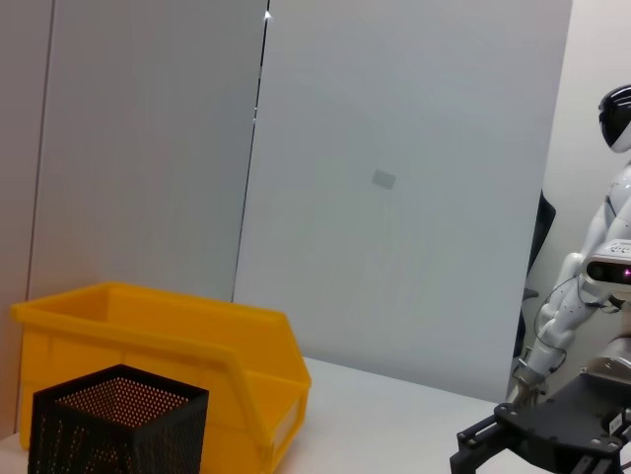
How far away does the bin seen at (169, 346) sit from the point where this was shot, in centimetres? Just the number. 43.9
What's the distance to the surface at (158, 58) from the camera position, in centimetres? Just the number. 62.9
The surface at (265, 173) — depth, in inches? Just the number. 34.3
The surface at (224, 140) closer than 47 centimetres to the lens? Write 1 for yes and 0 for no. 0
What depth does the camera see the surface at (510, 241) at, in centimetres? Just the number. 80.1
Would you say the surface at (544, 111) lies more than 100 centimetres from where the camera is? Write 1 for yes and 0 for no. 0
